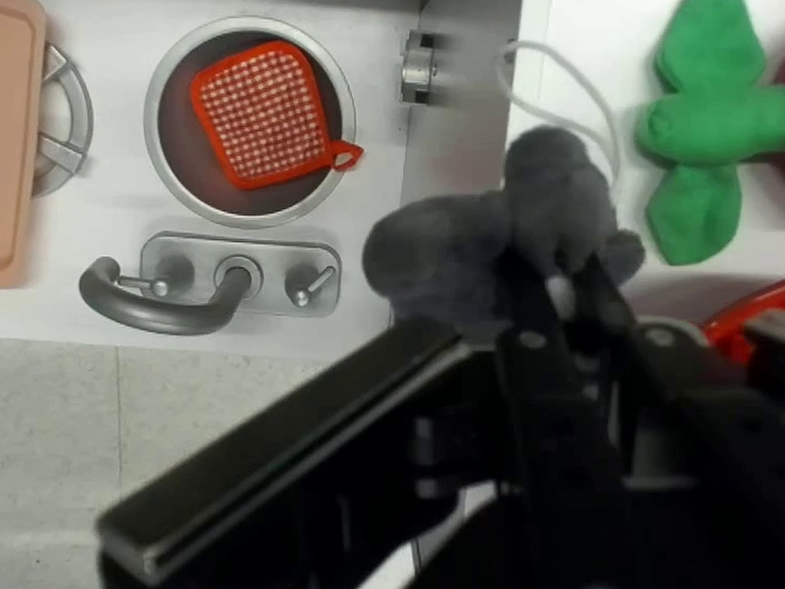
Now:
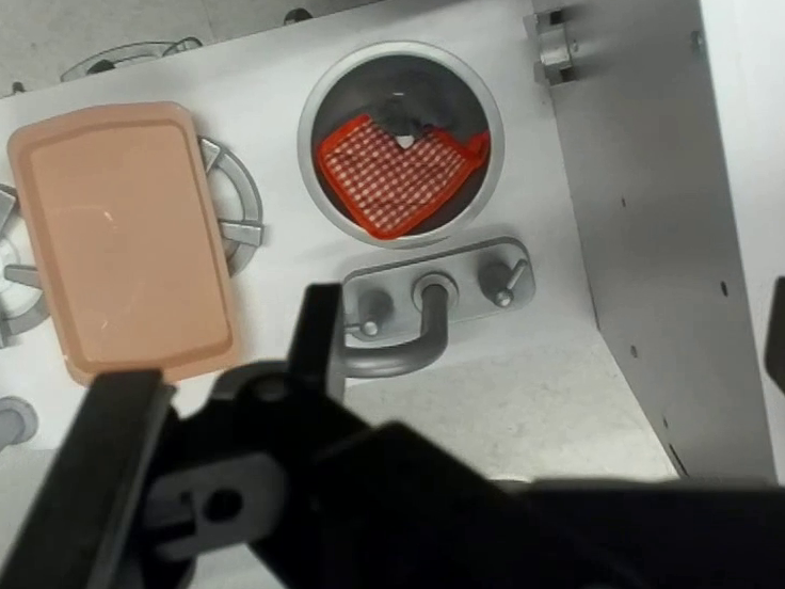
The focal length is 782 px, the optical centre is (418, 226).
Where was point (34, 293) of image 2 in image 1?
out of view
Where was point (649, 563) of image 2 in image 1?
on the gripper
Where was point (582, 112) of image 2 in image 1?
[427, 141]
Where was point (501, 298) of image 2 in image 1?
[300, 297]
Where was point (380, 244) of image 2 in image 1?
[200, 212]
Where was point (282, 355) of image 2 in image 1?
[66, 295]
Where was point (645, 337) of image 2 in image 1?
hidden
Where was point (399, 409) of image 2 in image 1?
[178, 402]
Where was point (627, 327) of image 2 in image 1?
hidden
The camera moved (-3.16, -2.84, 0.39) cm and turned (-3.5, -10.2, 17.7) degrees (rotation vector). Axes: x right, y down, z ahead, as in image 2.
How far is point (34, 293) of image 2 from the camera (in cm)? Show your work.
Same point in image 1: out of view, so can't triangulate
Depth by eye: about 65.5 cm
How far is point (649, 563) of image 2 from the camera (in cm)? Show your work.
Same point in image 1: it moves with the camera, so can't triangulate
Depth by eye: about 8.2 cm
